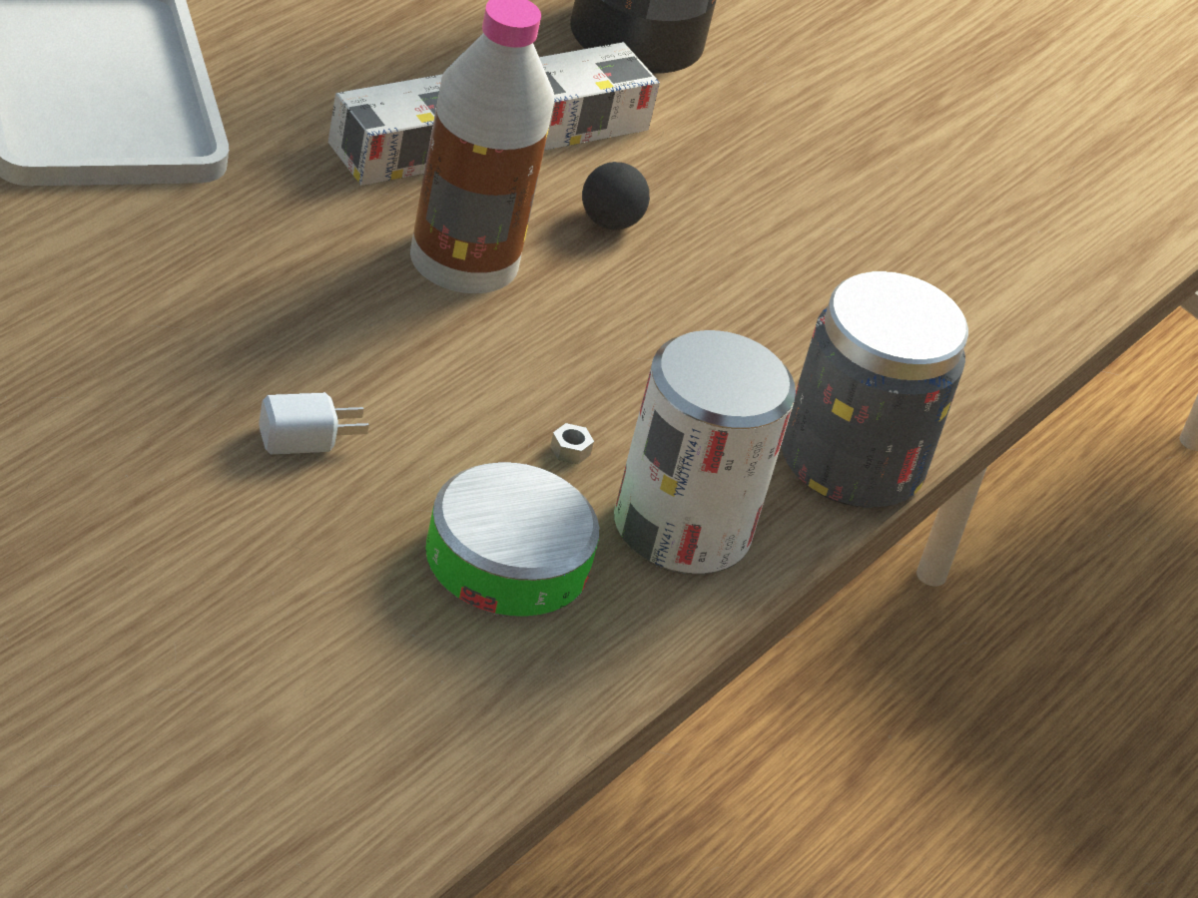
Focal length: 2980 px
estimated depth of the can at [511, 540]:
1.5 m
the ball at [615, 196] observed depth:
1.7 m
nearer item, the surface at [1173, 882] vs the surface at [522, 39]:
the surface at [522, 39]
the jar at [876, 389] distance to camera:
1.5 m
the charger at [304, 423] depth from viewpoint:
1.5 m
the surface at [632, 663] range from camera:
1.5 m
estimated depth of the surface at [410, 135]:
1.7 m
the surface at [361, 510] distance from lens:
1.5 m
